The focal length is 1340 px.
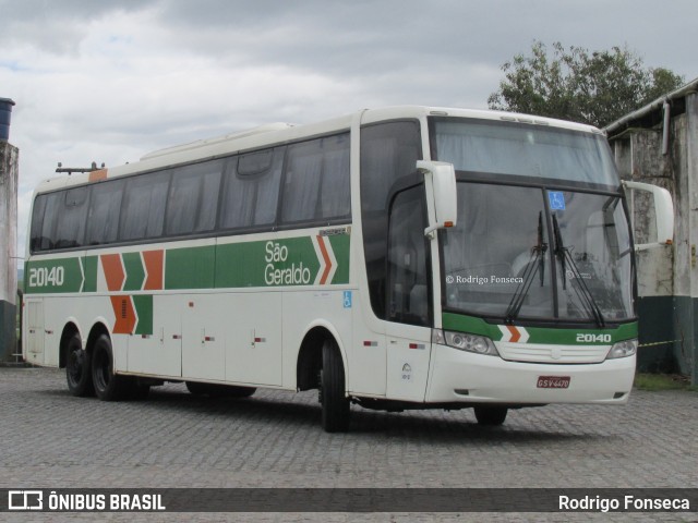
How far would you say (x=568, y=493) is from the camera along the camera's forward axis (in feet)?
33.0

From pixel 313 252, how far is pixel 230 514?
689 cm

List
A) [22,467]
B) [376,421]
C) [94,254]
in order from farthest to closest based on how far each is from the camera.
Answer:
[94,254]
[376,421]
[22,467]

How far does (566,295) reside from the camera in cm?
1387

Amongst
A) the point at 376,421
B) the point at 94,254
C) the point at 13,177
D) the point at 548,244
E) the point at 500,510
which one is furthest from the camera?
the point at 13,177

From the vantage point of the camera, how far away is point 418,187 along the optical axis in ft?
45.5

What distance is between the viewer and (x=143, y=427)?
1627cm

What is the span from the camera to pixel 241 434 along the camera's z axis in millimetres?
15289

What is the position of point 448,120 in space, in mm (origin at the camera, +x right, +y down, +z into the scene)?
(1046, -1481, 14070)

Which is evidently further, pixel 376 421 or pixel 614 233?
pixel 376 421

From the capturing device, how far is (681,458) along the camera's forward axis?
12523mm

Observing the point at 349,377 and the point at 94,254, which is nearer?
the point at 349,377

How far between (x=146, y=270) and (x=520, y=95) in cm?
4847

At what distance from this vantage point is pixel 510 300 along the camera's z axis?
13.6m

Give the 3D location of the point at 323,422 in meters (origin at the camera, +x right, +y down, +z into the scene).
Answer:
(-0.29, 1.83, 15.29)

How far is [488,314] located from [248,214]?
4889 mm

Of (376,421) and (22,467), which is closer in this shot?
(22,467)

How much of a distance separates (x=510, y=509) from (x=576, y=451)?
13.2 feet

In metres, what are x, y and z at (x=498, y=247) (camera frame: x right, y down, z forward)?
(1.52, -0.14, 13.64)

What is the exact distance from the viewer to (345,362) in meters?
14.8

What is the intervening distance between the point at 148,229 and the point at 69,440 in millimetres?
6346

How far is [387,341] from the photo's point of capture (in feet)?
46.5

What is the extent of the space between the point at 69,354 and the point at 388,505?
14.3 m
